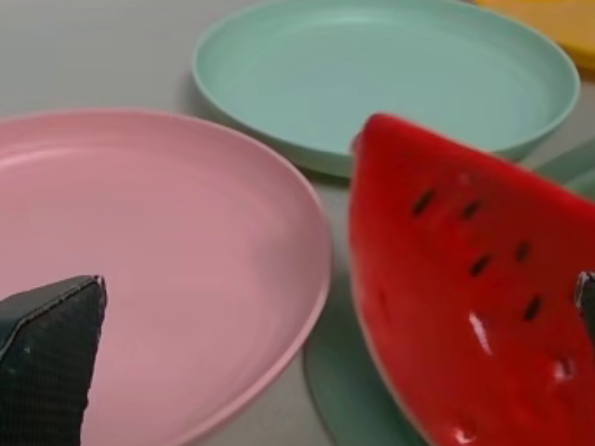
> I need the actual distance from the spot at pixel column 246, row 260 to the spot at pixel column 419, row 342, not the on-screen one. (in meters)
0.084 m
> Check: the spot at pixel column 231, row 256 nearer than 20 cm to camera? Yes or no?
No
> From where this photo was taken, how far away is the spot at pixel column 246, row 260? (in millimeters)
249 mm
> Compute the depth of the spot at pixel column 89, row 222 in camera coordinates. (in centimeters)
26.8 cm
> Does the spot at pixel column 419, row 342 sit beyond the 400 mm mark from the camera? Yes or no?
No
